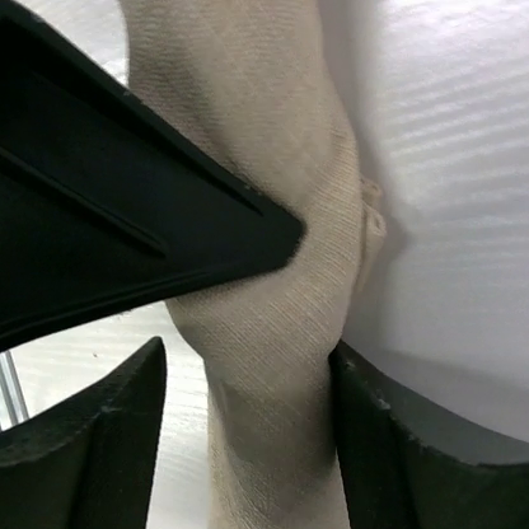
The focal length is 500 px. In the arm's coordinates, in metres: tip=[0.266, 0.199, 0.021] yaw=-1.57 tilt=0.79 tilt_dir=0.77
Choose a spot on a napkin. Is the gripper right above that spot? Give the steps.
Napkin: at (242, 93)
Where the gripper would land: (245, 352)
Offset right in the picture ~ 0.004 m
Offset up in the picture ~ 0.073 m
Picture right, in the arm's axes = (cos(yaw), sin(yaw)) = (cos(-1.57), sin(-1.57)) = (0.001, -1.000)
Picture up, in the arm's axes = (-sin(yaw), cos(yaw)) = (1.000, 0.001)
Move = offset right * picture right + offset up * picture up = 0.004 * (0.001, -1.000) + 0.073 * (1.000, 0.001) = (0.073, -0.004) m
New position = tip + move = (0.266, 0.199) + (0.073, -0.004) = (0.339, 0.195) m
Length of the move = sqrt(0.073**2 + (-0.004)**2) = 0.073 m
Lined up (within 0.02 m)? 0.073 >= 0.02, so no
